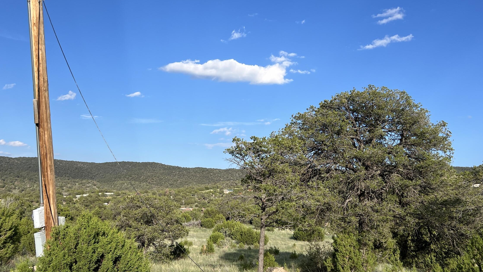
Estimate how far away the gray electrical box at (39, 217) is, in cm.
558.2
